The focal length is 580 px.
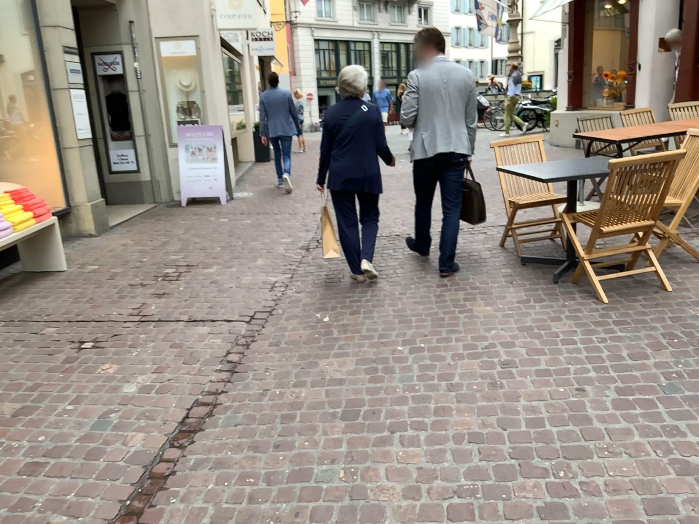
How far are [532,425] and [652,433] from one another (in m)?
0.45

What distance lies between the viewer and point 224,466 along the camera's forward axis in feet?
8.07

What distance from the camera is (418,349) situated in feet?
10.9

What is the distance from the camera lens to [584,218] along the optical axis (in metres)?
3.68

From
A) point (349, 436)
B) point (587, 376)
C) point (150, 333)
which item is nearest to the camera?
point (349, 436)

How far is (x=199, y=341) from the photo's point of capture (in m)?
3.71

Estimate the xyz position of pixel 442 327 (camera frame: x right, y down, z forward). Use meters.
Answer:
(0.61, 0.40, 3.59)

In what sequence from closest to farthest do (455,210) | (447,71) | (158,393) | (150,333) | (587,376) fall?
(587,376) < (158,393) < (150,333) < (447,71) < (455,210)

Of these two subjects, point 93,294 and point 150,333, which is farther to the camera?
point 93,294

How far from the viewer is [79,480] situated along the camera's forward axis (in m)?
2.43

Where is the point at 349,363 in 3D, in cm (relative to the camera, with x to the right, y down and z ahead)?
(3, 56, 325)

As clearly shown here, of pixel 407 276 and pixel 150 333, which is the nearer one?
pixel 150 333

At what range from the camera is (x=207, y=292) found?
462 centimetres

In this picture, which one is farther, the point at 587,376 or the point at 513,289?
the point at 513,289

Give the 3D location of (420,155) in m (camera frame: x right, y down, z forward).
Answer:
(0.58, -0.80, 4.37)

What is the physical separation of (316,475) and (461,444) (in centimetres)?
61

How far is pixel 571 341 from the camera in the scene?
319cm

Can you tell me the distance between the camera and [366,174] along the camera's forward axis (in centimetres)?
425

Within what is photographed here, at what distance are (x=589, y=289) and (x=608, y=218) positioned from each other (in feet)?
1.97

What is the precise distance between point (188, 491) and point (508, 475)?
4.10 ft

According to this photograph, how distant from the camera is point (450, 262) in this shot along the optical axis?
177 inches

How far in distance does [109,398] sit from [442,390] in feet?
5.67

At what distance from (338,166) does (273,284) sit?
1.13 m
